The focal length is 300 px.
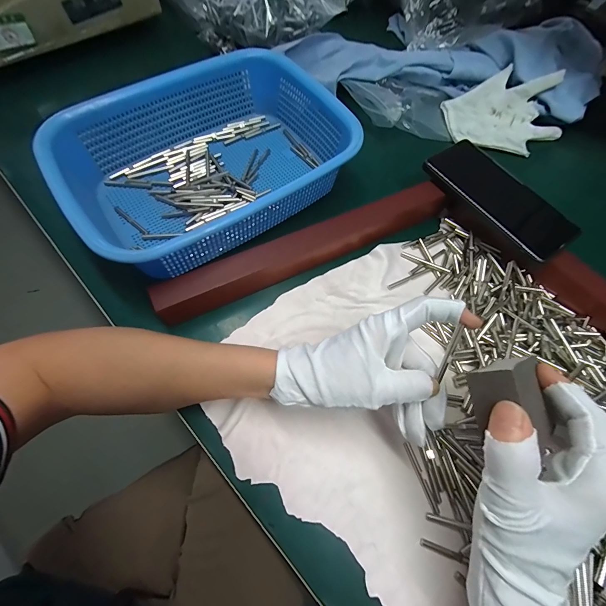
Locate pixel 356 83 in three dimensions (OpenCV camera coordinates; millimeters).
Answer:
(73, -296, 408)

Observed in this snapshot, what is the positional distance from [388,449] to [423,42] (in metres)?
0.58

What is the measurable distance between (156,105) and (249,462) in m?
0.38

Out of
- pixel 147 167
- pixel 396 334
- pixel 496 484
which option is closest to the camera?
pixel 496 484

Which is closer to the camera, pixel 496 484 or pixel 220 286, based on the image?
pixel 496 484

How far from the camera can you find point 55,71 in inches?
16.81

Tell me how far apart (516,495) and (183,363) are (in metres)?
0.21

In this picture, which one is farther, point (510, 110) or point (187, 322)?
point (510, 110)

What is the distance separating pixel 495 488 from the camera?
156 millimetres

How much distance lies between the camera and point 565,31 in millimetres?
407

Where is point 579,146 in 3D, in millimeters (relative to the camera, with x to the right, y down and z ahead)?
(453, -257, 496)

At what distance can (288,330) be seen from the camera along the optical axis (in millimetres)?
298

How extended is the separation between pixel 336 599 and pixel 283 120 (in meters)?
0.49

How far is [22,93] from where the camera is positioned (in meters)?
0.42

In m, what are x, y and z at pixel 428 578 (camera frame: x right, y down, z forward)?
(0.092, 0.201, 0.221)

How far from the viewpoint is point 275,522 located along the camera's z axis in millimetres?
230

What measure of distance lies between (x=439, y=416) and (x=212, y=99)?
1.374ft

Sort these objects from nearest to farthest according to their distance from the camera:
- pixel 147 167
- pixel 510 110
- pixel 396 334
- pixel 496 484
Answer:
pixel 496 484, pixel 396 334, pixel 147 167, pixel 510 110

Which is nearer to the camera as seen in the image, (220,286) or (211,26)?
(220,286)

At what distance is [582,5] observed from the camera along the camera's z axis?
50.2cm

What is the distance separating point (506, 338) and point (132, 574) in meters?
0.45

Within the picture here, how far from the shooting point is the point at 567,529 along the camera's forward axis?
0.15 metres

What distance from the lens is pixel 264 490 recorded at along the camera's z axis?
23.8cm
